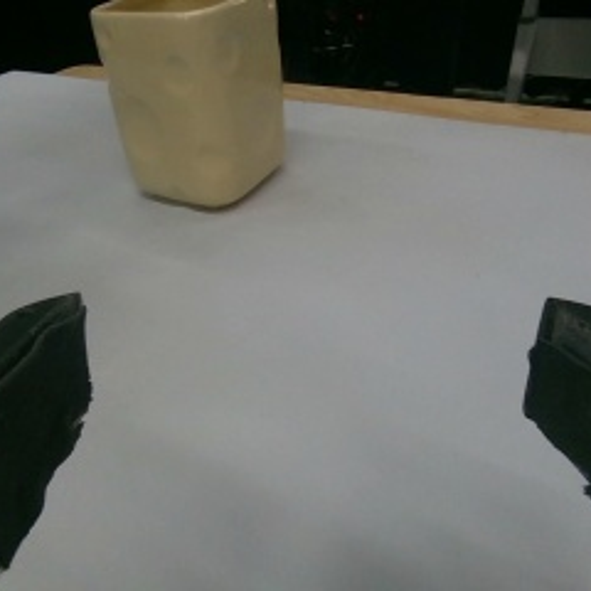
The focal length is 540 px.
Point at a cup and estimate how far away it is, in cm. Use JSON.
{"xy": [193, 99], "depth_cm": 27.5}
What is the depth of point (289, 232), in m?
0.298
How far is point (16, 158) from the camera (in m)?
0.420
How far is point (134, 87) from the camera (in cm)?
28.9
